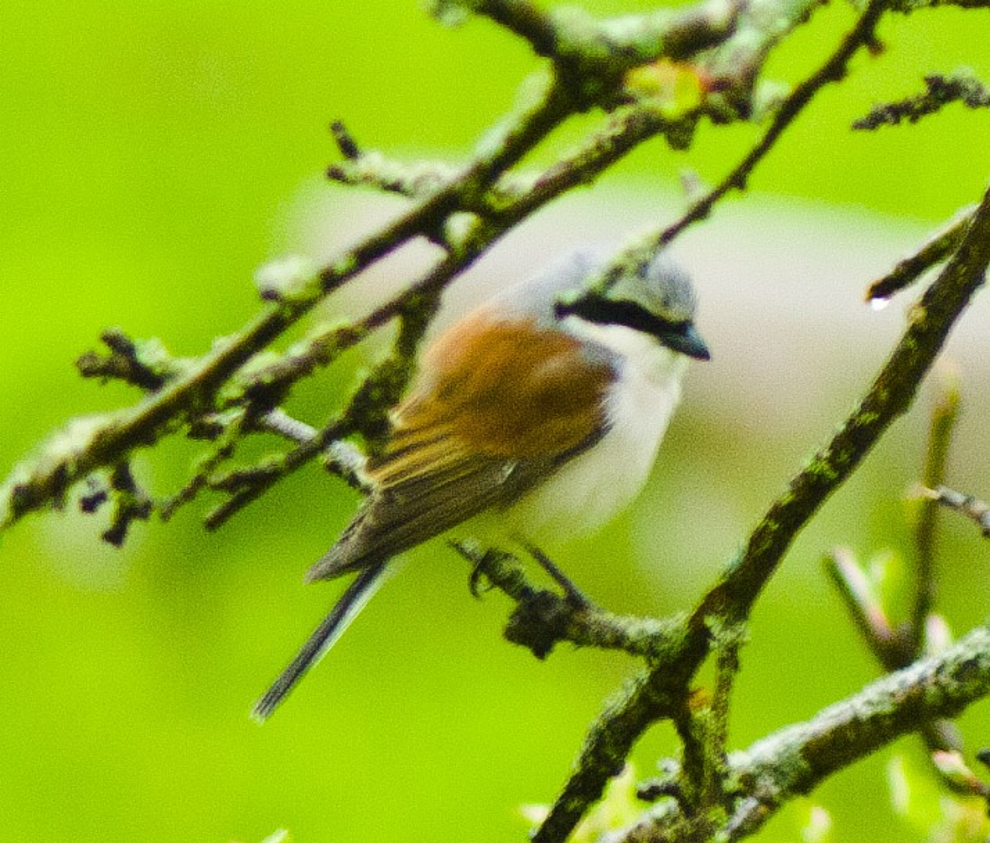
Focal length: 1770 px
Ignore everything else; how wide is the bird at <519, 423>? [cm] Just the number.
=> 5.8
